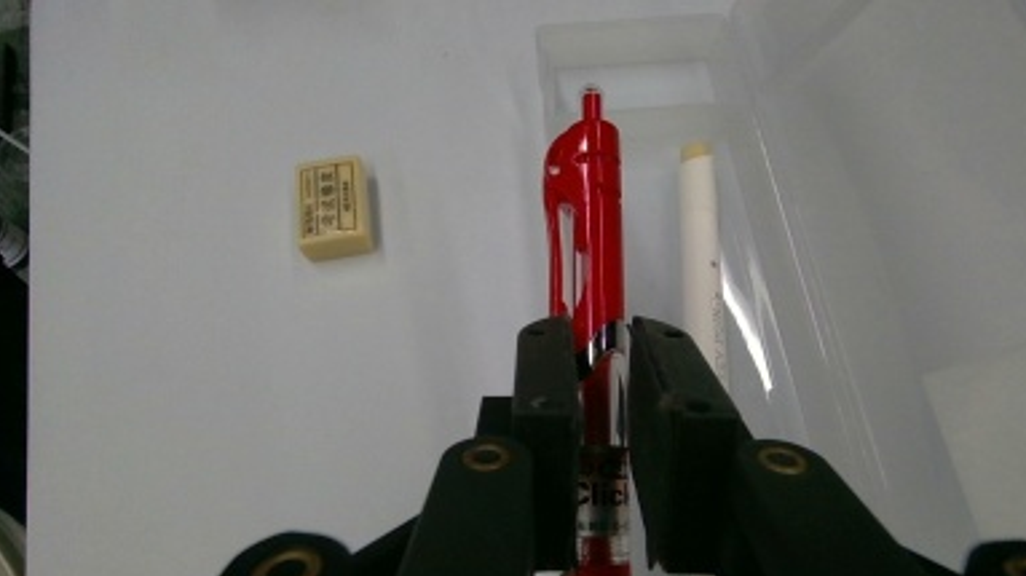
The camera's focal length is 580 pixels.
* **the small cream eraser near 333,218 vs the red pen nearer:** The red pen.
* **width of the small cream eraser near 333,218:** 1 inch.
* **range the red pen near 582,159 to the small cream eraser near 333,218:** 5 inches.
